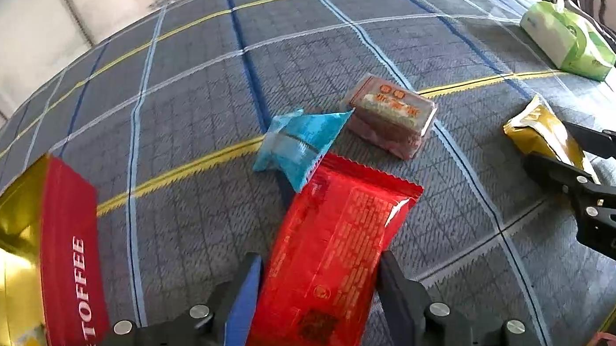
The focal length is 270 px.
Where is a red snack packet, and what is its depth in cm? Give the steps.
Pixel: (337, 228)
Edges: (272, 252), (373, 290)
Apparent size = sqrt((373 - 272)^2 + (290 - 252)^2) = 108 px
Real size ≈ 4.6 cm
Depth = focal length * real size / apparent size = 270 * 4.6 / 108 = 11.5 cm
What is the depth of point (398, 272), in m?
0.097
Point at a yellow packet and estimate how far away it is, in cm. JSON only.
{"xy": [535, 129], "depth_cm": 13.2}
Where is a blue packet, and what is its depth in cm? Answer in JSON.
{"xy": [297, 139], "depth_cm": 12.4}
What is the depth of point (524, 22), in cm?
23.0
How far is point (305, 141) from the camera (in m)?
0.123
